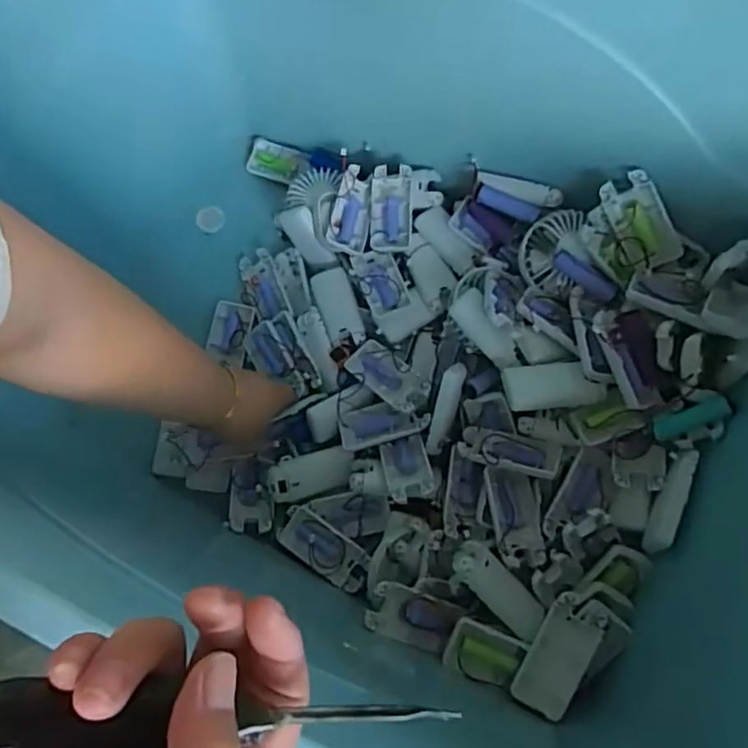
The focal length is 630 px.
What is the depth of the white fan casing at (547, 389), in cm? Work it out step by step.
Edges: (505, 394), (606, 386)
Actual span ≈ 9.4 cm
Apparent span = √((606 − 505)² + (394 − 386)²) = 101 px
Distance = focal length × actual span ÷ apparent span = 630 × 9.4 ÷ 101 = 58.6 cm
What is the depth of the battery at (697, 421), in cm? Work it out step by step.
Edges: (653, 433), (730, 404)
Actual span ≈ 7.2 cm
Apparent span = √((730 − 653)² + (433 − 404)²) = 82 px
Distance = focal length × actual span ÷ apparent span = 630 × 7.2 ÷ 82 = 55.3 cm
